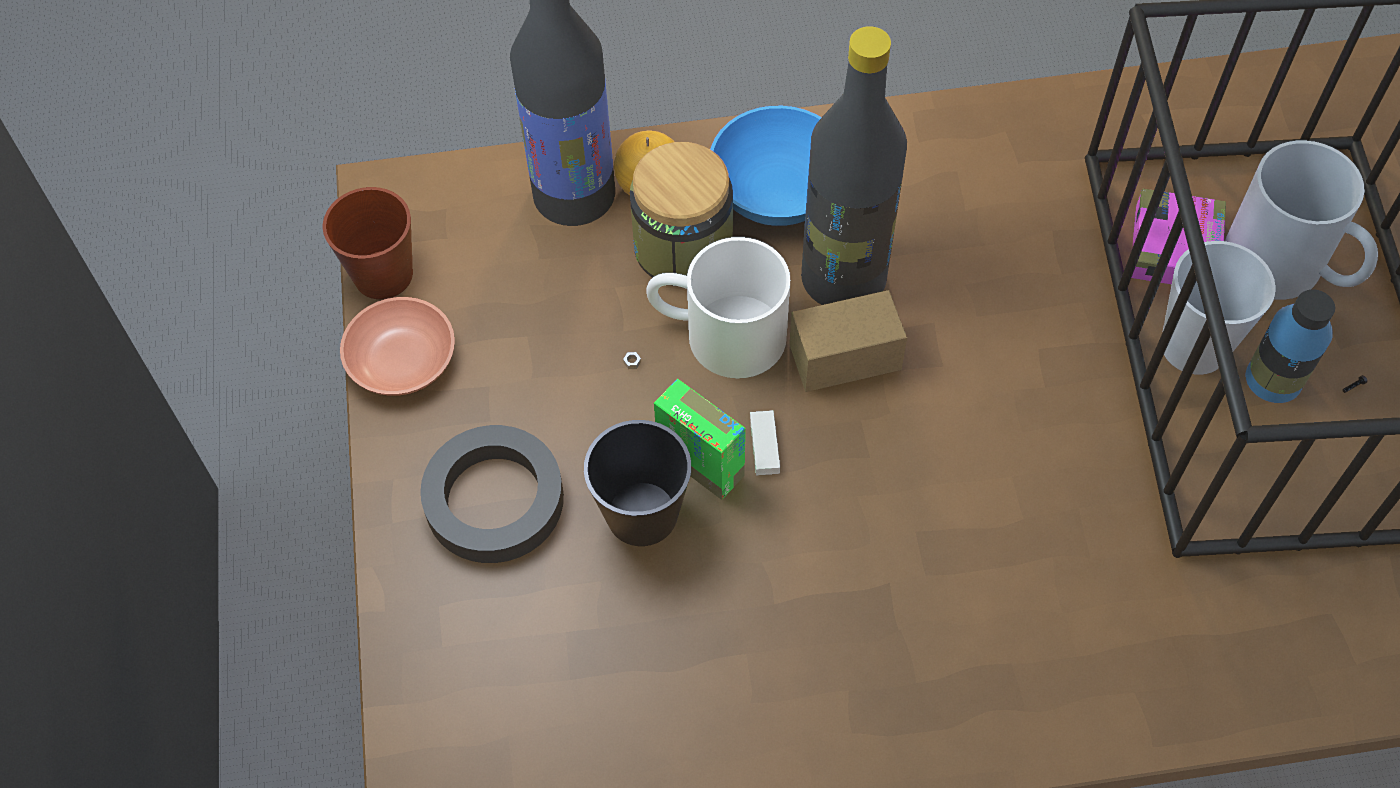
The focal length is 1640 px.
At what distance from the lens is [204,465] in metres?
1.984

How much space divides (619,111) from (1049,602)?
1.244 meters

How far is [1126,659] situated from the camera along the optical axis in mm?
1273

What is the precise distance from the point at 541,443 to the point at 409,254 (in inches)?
8.45

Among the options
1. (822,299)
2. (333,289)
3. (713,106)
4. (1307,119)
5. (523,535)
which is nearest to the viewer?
(523,535)

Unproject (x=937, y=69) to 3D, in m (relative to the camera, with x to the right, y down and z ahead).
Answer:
(0.342, -0.467, 2.366)

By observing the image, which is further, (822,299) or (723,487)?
(822,299)

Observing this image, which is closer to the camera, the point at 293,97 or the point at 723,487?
the point at 723,487

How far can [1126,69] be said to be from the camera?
1571 millimetres

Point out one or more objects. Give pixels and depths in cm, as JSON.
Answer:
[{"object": "cup", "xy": [638, 479], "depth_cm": 134.6}, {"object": "mug", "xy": [1306, 195], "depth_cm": 143.5}]

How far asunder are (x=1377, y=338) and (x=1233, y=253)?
0.173 m

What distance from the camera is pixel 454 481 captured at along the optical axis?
135.7cm

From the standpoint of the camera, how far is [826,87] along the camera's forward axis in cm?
235.1

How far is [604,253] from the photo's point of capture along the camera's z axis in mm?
1471

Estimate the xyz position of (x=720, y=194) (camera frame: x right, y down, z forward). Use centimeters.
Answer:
(1.7, -16.7, 137.4)

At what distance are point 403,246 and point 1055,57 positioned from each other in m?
1.295

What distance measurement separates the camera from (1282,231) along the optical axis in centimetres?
136.2

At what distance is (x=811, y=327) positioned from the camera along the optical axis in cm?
136.6
